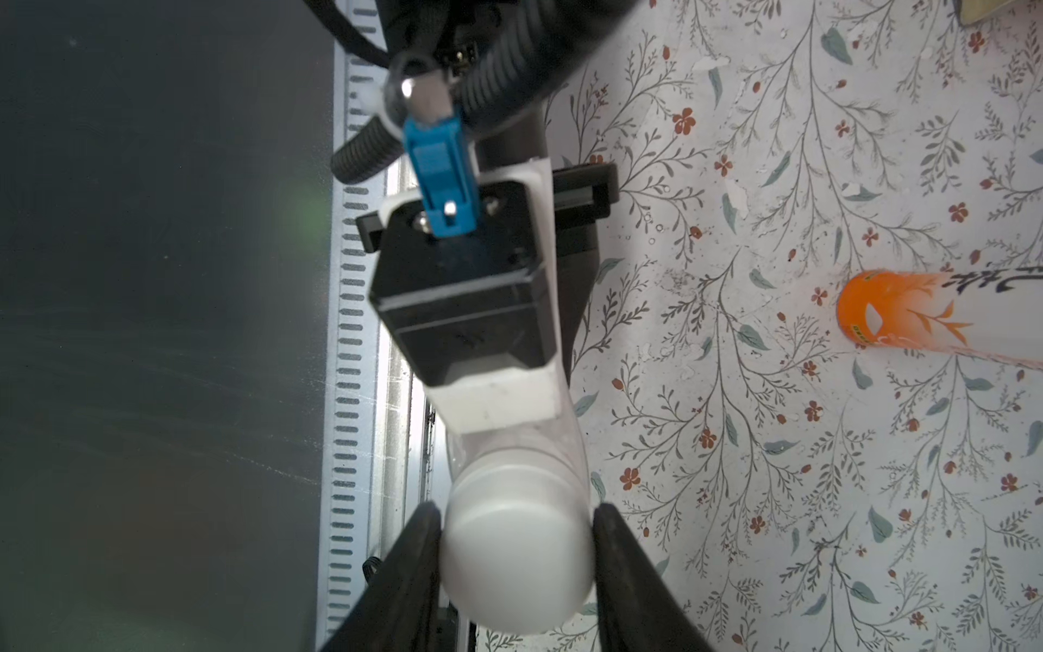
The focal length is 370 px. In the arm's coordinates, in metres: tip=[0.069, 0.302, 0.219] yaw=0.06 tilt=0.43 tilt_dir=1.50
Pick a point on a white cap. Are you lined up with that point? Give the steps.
White cap: pixel (516, 553)
Spot straight below the gripper: (519, 527)
Gap right in the image ~ -0.002 m
Gap up in the image ~ 0.000 m
Image right, in the arm's axes = (cos(yaw), sin(yaw)) = (cos(0.06), sin(0.06)) = (0.998, 0.060)
Image up, in the arm's axes = (-sin(yaw), cos(yaw)) = (-0.060, 0.998)
Move = gap right * image right + gap up * image up = -0.002 * (0.998, 0.060) + 0.000 * (-0.060, 0.998) = (-0.002, 0.000) m
New position = tip + move = (0.069, 0.302) + (-0.002, 0.000) = (0.067, 0.302) m
Length of the move = sqrt((-0.002)**2 + 0.000**2) = 0.002 m
Lined up (within 0.02 m)? 0.002 < 0.02, so yes
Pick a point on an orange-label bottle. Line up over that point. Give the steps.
Orange-label bottle: pixel (878, 315)
Spot straight below the gripper: (519, 527)
Gap right in the image ~ 0.282 m
Gap up in the image ~ 0.050 m
Image right, in the arm's axes = (cos(yaw), sin(yaw)) = (cos(0.06), sin(0.06)) = (0.998, 0.060)
Image up, in the arm's axes = (-sin(yaw), cos(yaw)) = (-0.060, 0.998)
Move = gap right * image right + gap up * image up = 0.282 * (0.998, 0.060) + 0.050 * (-0.060, 0.998) = (0.278, 0.067) m
New position = tip + move = (0.069, 0.302) + (0.278, 0.067) = (0.347, 0.369) m
Length of the move = sqrt(0.278**2 + 0.067**2) = 0.286 m
Already lined up (within 0.02 m)? 0.286 >= 0.02, so no
